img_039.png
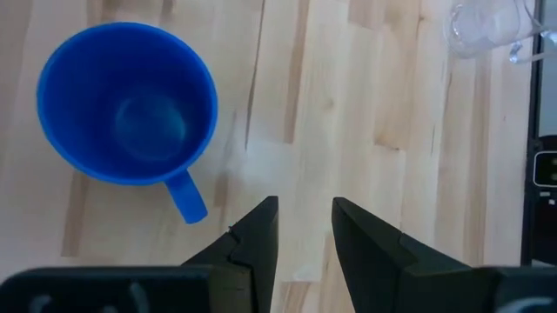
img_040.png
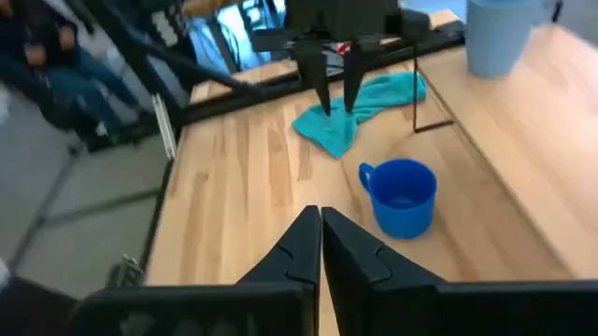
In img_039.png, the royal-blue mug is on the left.
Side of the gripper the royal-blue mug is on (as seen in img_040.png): right
